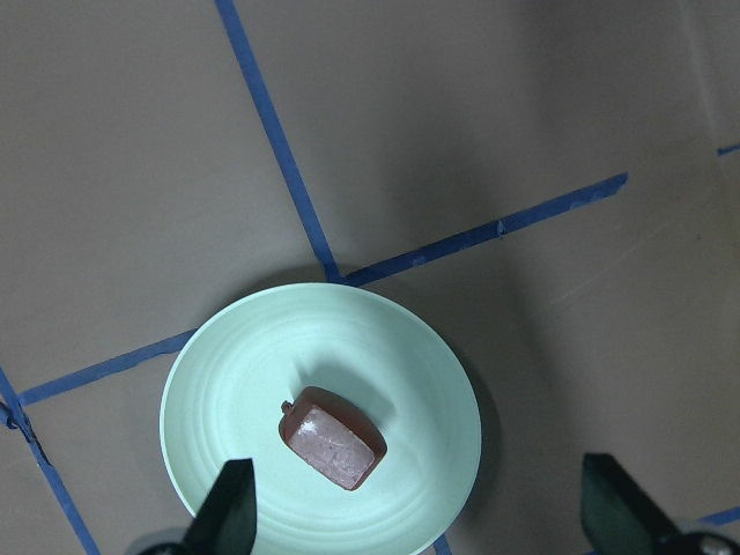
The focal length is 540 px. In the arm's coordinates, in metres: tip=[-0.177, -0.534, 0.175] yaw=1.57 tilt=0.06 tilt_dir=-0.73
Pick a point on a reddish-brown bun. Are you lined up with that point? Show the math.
Reddish-brown bun: pixel (333, 437)
Going straight down, the gripper lands at: (407, 332)
Gap right in the picture ≈ -0.043 m
Gap up in the picture ≈ -0.054 m
Picture right, in the arm's axes = (cos(yaw), sin(yaw)) = (cos(1.57), sin(1.57)) = (0.001, 1.000)
Picture up, in the arm's axes = (-sin(yaw), cos(yaw)) = (-1.000, 0.001)
Move = gap right × picture right + gap up × picture up = -0.043 × (0.001, 1.000) + (-0.054) × (-1.000, 0.001) = (0.054, -0.043) m
New position = tip + move = (-0.177, -0.534) + (0.054, -0.043) = (-0.123, -0.577) m
Length of the move = √(0.054² + (-0.043)²) = 0.069 m
Lined up (within 0.02 m)? 0.069 ≥ 0.02, so no
